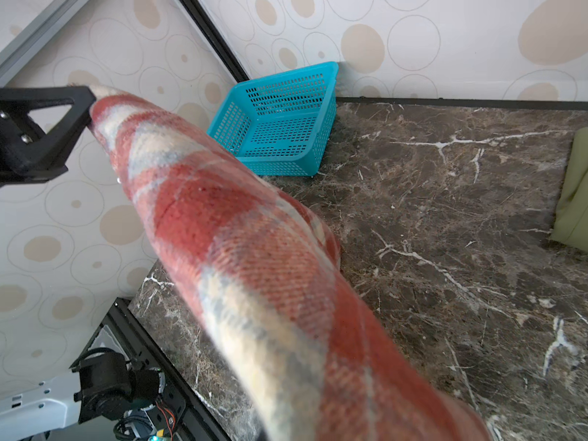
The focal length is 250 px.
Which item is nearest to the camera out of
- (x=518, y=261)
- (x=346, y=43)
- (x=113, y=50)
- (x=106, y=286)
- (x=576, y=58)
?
(x=518, y=261)

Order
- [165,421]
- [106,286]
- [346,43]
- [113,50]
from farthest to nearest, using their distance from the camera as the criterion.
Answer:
[106,286] > [113,50] > [346,43] > [165,421]

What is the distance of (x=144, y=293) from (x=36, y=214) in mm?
276

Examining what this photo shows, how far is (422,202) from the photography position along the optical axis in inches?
17.02

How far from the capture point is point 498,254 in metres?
0.35

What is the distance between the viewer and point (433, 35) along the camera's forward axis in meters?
0.44

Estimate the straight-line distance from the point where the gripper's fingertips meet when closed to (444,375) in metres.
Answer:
0.34

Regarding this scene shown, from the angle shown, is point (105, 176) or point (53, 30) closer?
point (53, 30)

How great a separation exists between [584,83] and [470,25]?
207mm

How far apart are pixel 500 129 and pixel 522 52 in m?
0.12

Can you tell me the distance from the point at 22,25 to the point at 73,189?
0.957ft

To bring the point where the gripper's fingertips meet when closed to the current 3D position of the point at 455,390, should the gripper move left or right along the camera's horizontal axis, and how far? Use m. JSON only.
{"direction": "right", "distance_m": 0.207}

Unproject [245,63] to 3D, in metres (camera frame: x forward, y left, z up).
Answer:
(0.785, 0.148, 0.463)

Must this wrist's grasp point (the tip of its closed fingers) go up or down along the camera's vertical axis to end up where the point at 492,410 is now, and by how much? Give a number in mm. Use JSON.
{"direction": "down", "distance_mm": 168}

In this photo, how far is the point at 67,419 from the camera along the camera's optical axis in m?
0.40

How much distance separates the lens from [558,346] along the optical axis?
279mm

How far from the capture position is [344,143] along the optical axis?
579 millimetres

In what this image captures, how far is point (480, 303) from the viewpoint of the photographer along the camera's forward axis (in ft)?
1.09

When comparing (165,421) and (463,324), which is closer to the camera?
(463,324)

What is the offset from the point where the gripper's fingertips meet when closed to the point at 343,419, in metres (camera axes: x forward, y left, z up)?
(-0.021, -0.009, -0.006)

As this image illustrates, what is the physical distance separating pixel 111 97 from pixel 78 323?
2.246 feet

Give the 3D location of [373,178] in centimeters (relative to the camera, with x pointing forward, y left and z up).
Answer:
(50.1, -16.8, 8.2)

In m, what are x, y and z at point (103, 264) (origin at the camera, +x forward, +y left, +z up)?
(0.694, 0.502, -0.110)

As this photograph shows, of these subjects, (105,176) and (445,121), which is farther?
(105,176)

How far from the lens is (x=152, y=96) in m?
0.67

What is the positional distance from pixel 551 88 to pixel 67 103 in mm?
697

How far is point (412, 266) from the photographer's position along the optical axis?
1.300 feet
